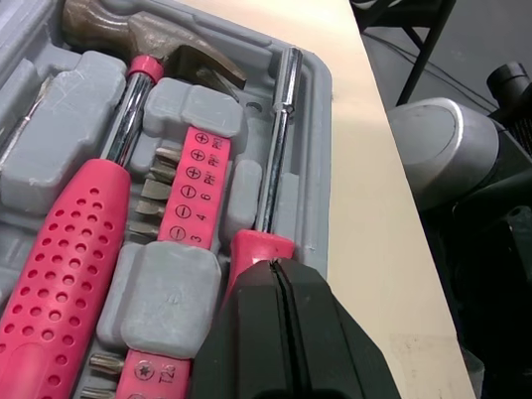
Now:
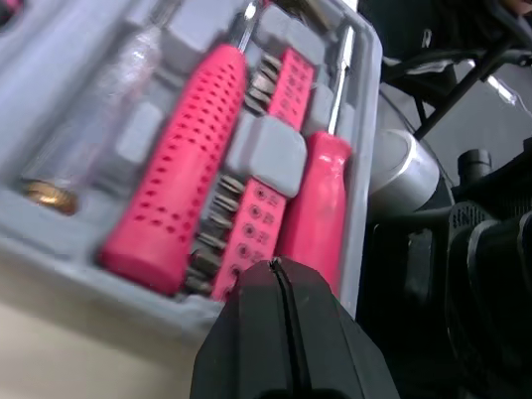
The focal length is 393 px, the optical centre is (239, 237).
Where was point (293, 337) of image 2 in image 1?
on the gripper
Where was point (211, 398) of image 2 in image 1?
on the gripper
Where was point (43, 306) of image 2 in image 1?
out of view
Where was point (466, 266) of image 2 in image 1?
out of view
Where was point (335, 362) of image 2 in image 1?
on the gripper
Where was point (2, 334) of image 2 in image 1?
out of view
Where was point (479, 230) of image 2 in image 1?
out of view
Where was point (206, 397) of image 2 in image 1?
on the gripper
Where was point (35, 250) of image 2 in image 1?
out of view
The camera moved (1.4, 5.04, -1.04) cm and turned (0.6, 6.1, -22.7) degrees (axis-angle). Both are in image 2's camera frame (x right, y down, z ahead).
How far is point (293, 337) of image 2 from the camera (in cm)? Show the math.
Match in image 1: it moves with the camera, so can't triangulate
Depth by eye: about 6.4 cm
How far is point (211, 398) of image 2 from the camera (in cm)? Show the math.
Match in image 1: it moves with the camera, so can't triangulate
Depth by eye: about 5.9 cm
